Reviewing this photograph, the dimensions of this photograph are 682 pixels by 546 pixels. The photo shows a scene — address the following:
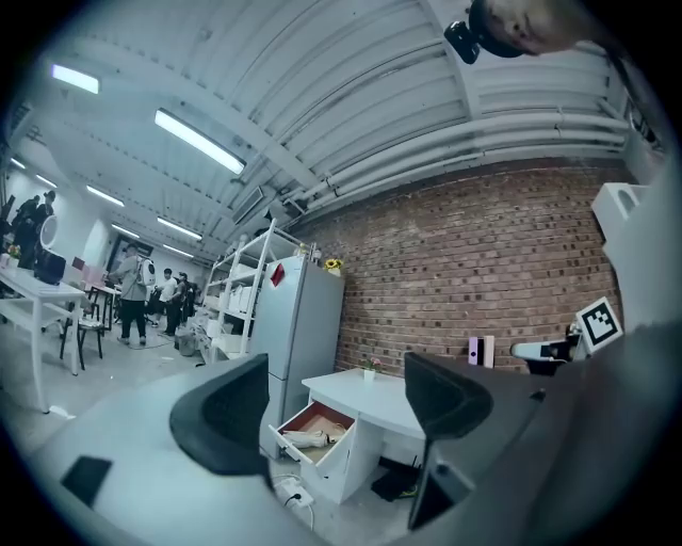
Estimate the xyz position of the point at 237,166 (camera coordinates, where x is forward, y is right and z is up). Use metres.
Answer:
(1.492, -1.216, 1.240)

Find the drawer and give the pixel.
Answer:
(338, 456)

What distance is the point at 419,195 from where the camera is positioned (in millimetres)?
1424

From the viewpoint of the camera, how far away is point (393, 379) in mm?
1013

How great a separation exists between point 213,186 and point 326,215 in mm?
2312

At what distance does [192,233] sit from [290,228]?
3.02 m

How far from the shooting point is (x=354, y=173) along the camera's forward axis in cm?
148.7

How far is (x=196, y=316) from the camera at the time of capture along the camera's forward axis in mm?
2662

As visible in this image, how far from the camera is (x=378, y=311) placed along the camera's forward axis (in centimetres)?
132.3

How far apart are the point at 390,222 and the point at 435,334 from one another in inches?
43.06

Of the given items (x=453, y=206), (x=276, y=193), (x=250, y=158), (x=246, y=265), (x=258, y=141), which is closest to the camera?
(x=453, y=206)

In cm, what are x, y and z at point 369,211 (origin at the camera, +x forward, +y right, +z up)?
(176.5, 31.9, 70.1)

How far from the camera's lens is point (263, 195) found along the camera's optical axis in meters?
2.13

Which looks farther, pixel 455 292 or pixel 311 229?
pixel 311 229

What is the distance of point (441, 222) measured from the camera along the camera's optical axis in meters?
1.21

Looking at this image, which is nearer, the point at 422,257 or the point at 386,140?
the point at 422,257

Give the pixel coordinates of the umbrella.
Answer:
(307, 436)

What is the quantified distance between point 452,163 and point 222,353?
3668mm

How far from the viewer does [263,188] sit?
2.12 metres
